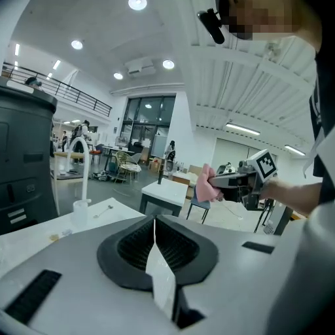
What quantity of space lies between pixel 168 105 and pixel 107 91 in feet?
15.009

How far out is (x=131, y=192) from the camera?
75.54 inches

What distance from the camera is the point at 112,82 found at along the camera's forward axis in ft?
15.018

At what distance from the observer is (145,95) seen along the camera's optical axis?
217.49 inches

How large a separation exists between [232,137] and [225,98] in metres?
3.138

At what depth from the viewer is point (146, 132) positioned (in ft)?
19.887

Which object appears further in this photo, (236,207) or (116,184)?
(236,207)

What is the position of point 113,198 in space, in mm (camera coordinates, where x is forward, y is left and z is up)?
(550, 342, -201)

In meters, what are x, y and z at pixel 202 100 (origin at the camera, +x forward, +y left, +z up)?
(2.694, -1.141, 2.074)

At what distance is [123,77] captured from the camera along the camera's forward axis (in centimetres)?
430.8

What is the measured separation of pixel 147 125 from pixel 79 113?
14.206 feet

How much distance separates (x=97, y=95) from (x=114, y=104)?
1555 millimetres

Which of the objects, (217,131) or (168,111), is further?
(168,111)

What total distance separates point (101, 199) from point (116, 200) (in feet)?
3.558

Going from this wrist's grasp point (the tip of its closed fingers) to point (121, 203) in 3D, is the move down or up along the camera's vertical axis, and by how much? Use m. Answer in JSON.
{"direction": "down", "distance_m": 0.172}

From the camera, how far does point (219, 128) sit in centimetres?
457.3

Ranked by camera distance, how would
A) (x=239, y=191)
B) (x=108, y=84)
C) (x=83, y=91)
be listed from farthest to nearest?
1. (x=108, y=84)
2. (x=83, y=91)
3. (x=239, y=191)

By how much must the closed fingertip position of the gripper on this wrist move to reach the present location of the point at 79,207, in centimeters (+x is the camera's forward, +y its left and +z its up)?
(14.9, 30.6, -9.7)

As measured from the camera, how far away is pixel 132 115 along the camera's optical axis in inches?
245.21

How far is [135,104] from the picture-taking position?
240.05 inches

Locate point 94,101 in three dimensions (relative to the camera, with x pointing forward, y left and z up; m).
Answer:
(4.627, 4.668, 4.370)

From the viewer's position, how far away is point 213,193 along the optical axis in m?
0.242

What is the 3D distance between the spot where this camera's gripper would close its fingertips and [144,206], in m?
0.925

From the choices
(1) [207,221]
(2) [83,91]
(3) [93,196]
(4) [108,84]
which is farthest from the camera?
(4) [108,84]

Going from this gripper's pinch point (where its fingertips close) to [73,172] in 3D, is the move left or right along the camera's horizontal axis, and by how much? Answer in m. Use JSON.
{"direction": "left", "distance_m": 1.105}

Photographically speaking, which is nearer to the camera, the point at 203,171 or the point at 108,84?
the point at 203,171

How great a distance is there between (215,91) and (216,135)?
119.57 inches
